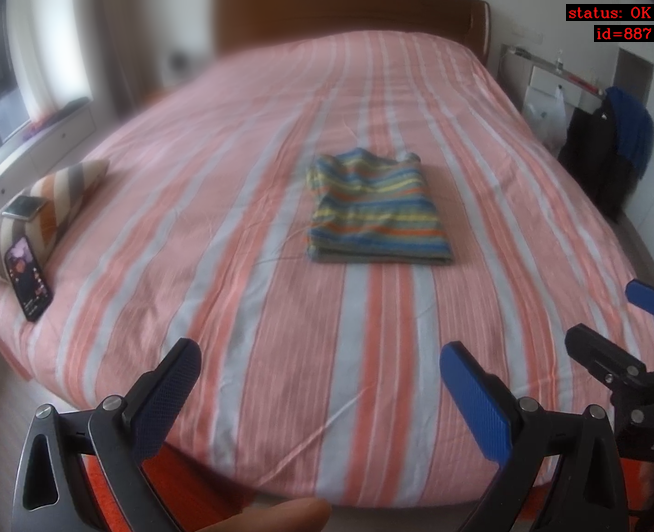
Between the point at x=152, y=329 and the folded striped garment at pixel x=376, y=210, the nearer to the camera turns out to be the point at x=152, y=329.
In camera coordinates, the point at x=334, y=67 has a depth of one hundred ten centimetres.
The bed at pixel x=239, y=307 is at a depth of twenty-nine centimetres.
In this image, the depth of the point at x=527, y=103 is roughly one hundred ten centimetres.
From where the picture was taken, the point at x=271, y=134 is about fifty-eight centimetres away.
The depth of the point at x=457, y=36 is one hundred sixteen centimetres.
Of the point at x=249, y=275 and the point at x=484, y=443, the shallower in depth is the point at x=484, y=443.
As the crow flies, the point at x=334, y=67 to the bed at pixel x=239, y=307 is one hundred twenty-seven centimetres.
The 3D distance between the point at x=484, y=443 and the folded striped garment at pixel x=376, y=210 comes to thirty-three centimetres.
